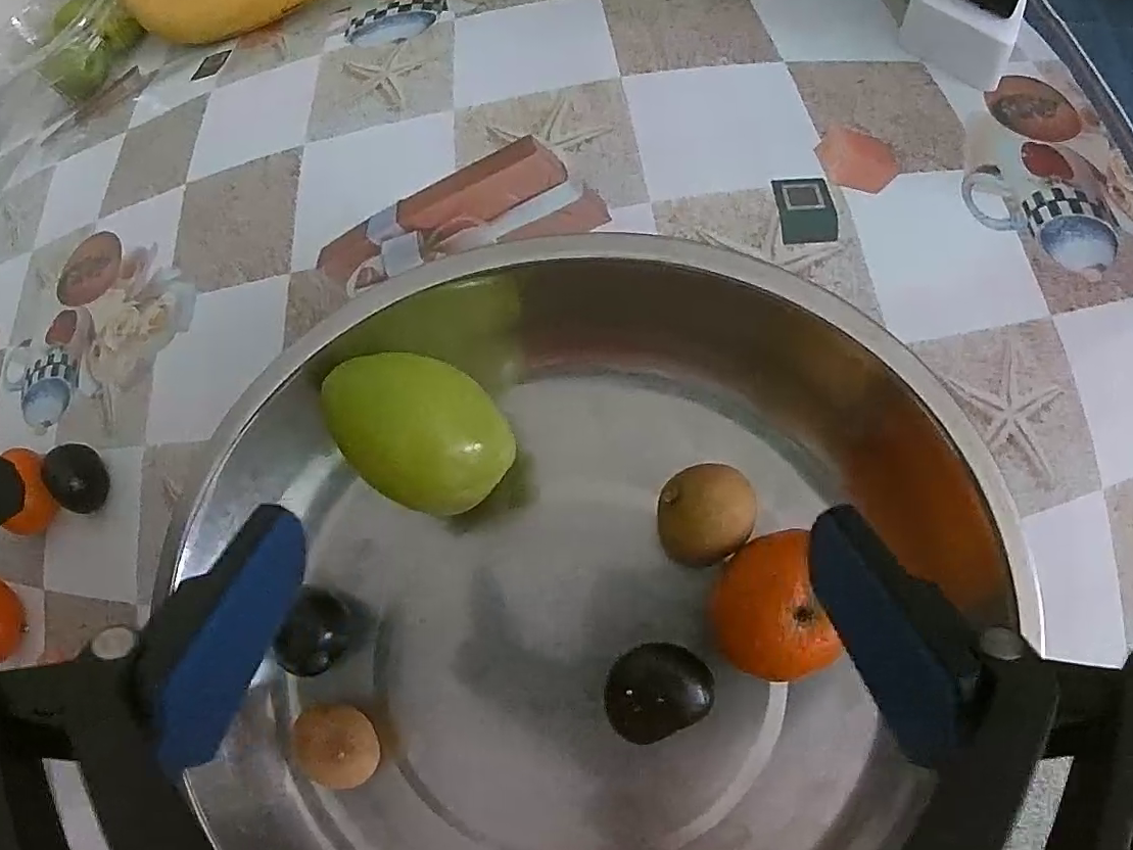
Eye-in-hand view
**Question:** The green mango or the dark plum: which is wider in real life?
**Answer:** green mango

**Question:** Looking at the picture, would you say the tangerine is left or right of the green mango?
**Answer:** right

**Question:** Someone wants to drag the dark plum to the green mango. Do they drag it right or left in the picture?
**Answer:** left

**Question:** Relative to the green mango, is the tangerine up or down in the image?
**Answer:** down

